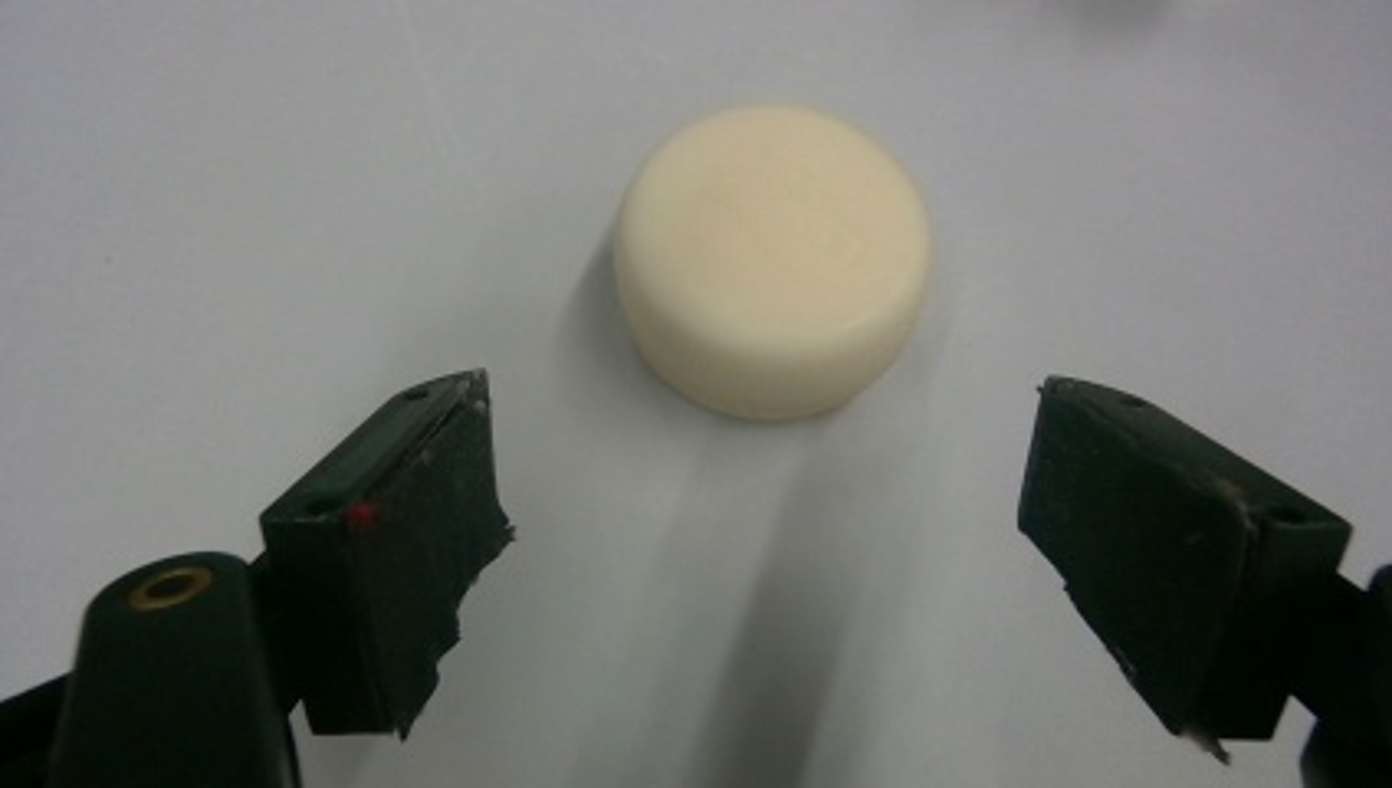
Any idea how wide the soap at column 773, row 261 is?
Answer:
It measures about 6.2 cm.
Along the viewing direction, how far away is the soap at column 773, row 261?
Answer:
I'd say 13.8 cm.
